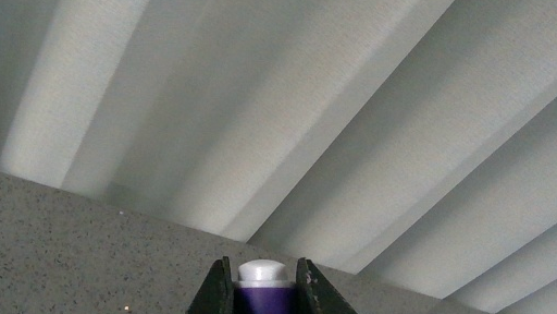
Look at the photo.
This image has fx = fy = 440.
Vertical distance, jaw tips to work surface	7 inches
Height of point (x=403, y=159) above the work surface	6 inches
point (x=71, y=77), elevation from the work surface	4 inches
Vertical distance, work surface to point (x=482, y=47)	10 inches
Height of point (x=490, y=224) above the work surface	5 inches
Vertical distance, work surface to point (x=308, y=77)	7 inches
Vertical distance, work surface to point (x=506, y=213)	6 inches
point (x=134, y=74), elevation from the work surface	5 inches
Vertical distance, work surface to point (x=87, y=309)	0 inches
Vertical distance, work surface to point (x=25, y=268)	0 inches
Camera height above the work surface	9 inches
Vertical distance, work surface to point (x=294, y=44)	7 inches
